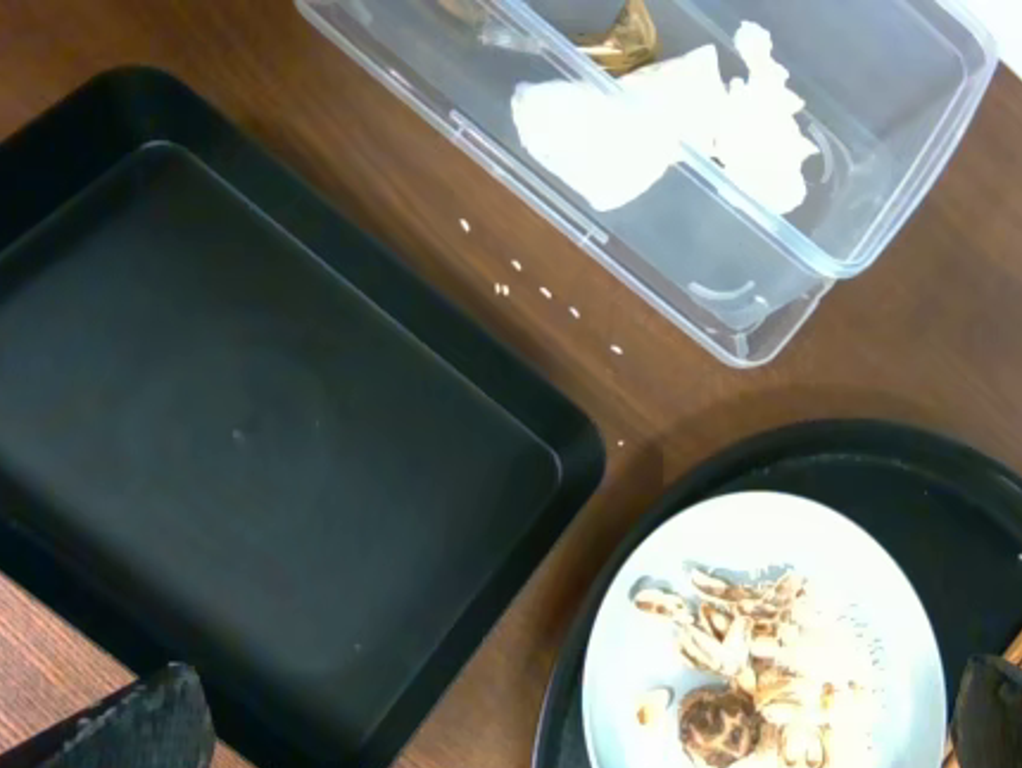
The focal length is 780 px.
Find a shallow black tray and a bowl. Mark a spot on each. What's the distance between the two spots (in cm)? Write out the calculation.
Shallow black tray: at (162, 388), depth ≈ 32.9 cm
Bowl: at (754, 531), depth ≈ 37.4 cm
Difference in the image plane ≈ 27.1 cm
Depth difference = 37.4 − 32.9 = 4.5 cm
Straight-line distance = √(difference in the image plane² + depth difference²) = √(27.1² + 4.5²) = 27.5 cm
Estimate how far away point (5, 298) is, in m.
0.32
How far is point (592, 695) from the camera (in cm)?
33.8
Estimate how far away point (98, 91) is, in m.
0.32
